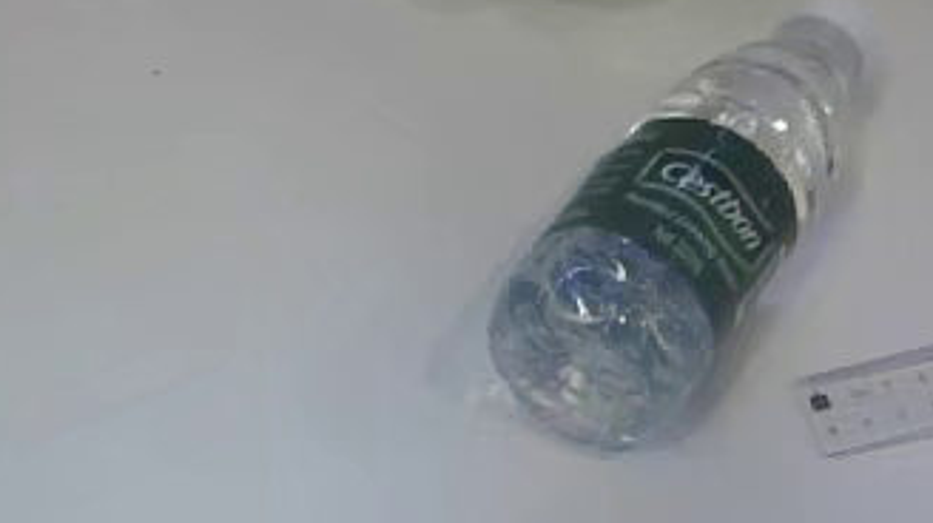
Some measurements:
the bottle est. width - 5.7 cm.
